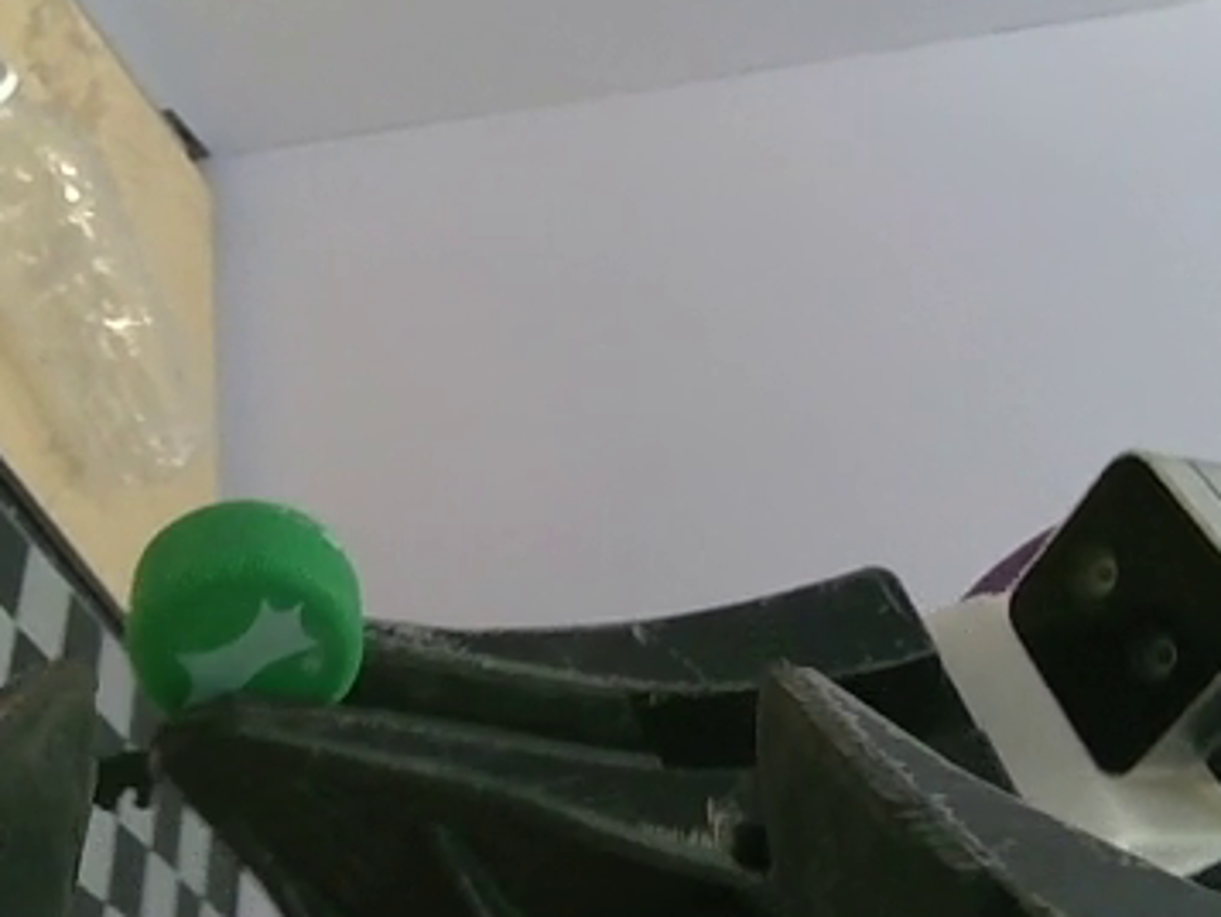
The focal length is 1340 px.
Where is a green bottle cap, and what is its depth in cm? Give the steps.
Pixel: (247, 603)
Edges: (133, 608), (362, 598)
Span in pixels = √((362 − 133)² + (608 − 598)²) = 229 px
True span ≈ 2.8 cm
Distance from the camera = focal length × true span ÷ span in pixels = 1340 × 2.8 ÷ 229 = 16.4 cm
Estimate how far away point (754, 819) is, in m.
0.185
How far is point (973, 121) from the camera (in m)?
0.831
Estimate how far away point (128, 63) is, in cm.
77.9
